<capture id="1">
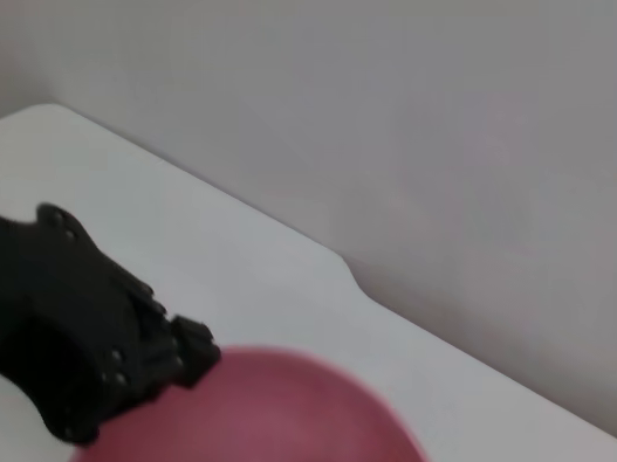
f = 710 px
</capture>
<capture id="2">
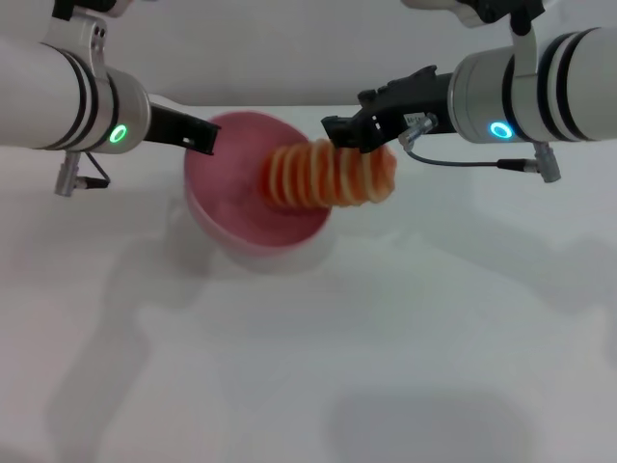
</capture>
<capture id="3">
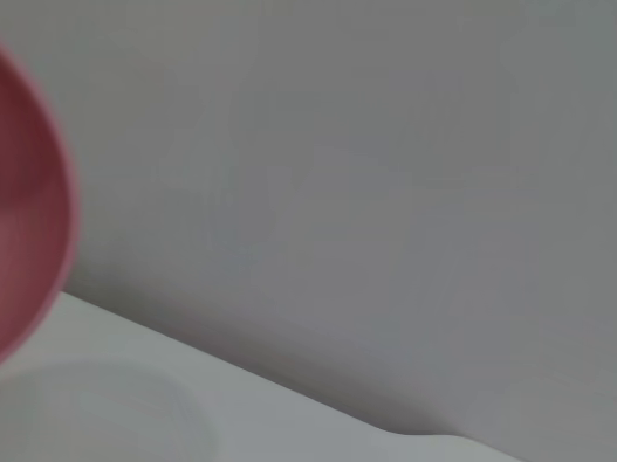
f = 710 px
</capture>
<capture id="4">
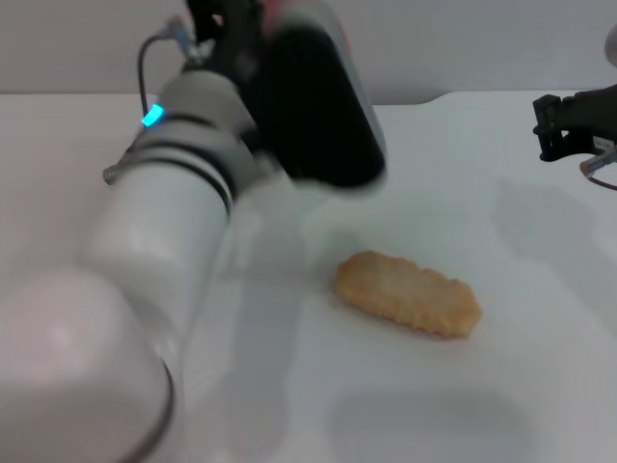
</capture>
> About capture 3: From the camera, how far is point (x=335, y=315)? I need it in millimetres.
464 mm
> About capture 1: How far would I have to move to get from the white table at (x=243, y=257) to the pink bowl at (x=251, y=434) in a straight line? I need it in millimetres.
176 mm
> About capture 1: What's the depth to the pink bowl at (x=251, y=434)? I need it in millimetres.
400 mm
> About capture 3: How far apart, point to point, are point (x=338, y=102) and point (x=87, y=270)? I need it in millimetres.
252 mm
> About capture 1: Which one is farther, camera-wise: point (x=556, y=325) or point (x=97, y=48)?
point (x=97, y=48)
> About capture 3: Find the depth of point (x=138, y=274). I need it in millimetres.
516 mm
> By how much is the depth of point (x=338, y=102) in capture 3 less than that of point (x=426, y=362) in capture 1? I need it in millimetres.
84 mm
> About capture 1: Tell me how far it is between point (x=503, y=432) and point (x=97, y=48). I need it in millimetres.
459 mm
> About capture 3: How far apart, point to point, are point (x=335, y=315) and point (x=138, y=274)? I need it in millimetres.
152 mm
